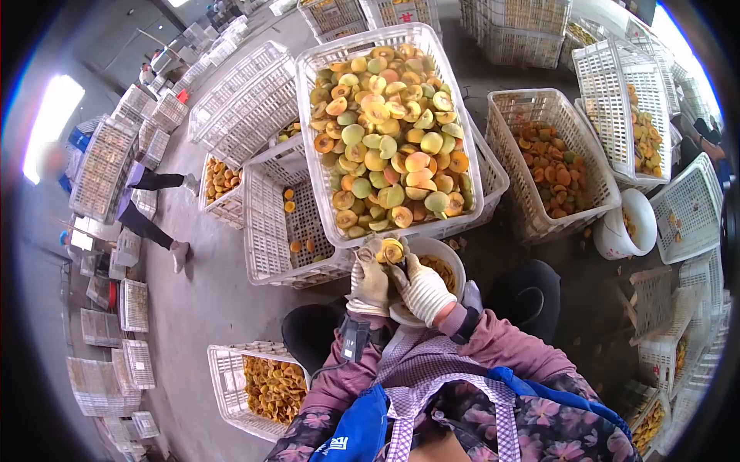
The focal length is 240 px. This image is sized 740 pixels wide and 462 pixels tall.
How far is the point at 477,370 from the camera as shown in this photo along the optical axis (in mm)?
354

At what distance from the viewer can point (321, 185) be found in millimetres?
521

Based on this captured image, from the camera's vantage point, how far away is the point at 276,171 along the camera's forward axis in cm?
96.1

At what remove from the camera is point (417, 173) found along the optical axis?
45.8cm

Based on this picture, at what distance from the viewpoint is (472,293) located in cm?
54.9

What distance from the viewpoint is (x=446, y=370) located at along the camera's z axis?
1.224 ft

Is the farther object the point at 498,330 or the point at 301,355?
the point at 301,355

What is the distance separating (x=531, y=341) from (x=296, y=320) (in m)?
0.457

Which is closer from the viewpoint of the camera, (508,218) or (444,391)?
(444,391)

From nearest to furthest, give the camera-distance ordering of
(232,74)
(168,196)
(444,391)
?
(444,391)
(232,74)
(168,196)

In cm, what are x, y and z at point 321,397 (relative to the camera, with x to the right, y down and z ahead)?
(-9.7, 26.6, 31.4)

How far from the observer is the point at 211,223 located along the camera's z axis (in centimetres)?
128.9

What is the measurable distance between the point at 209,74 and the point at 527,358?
5667 mm

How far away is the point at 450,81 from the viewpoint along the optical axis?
1.414ft

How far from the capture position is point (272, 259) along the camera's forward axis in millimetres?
865

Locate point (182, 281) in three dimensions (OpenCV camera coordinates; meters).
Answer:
(-1.403, 0.315, 1.214)

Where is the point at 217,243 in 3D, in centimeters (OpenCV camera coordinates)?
(-101.0, 4.0, 121.6)

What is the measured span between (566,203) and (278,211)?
1201 millimetres

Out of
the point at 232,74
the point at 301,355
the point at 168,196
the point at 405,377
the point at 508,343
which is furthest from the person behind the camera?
the point at 168,196

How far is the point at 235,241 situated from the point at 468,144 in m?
1.270

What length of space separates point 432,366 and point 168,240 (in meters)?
1.820

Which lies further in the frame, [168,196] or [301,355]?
[168,196]

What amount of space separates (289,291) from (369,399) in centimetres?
83.1
